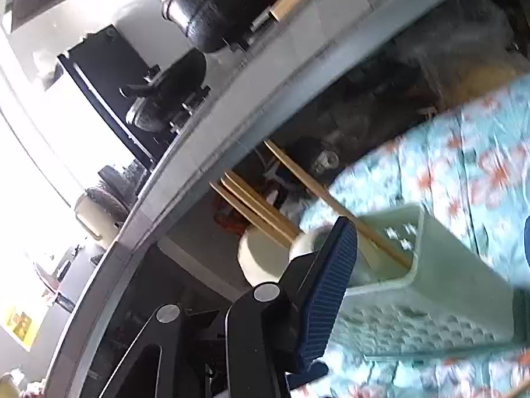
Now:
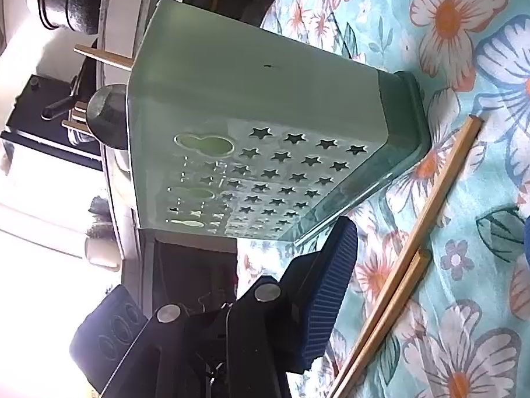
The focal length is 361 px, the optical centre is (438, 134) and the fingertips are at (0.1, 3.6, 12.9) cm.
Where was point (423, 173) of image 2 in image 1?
[524, 362]
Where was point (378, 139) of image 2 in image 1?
[506, 334]
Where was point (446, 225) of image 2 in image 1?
out of view
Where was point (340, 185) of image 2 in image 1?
[455, 346]
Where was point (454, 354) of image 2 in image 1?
out of view
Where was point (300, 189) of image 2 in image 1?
[426, 341]
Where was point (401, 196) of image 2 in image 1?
[502, 370]
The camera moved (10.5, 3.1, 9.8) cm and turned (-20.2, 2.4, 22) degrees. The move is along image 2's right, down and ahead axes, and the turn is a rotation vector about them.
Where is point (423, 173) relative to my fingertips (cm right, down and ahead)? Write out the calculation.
Match in image 1: (524, 362)
Lens distortion: too large to triangulate
Depth by eye ≈ 17.4 cm
Right of the camera = (x − centre x) × depth / focal length = (423 − 438) × 17.4 / 361 = -0.7 cm
Down from the camera = (y − centre y) × depth / focal length = (173 − 134) × 17.4 / 361 = 1.9 cm
Offset = (right, down, depth) − fingertips = (-0.7, 1.9, 17.4) − (0.1, 3.6, 12.9) = (-0.8, -1.7, 4.5) cm
Would closing now pinch that exact spot? no
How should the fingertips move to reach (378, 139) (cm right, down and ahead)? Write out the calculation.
Match in image 1: (506, 334)
Lens distortion: too large to triangulate
Depth by eye ≈ 17.2 cm
Right of the camera = (x − centre x) × depth / focal length = (378 − 438) × 17.2 / 361 = -2.9 cm
Down from the camera = (y − centre y) × depth / focal length = (139 − 134) × 17.2 / 361 = 0.2 cm
Offset = (right, down, depth) − fingertips = (-2.9, 0.2, 17.2) − (0.1, 3.6, 12.9) = (-3.0, -3.4, 4.3) cm
Would closing now pinch that exact spot? no
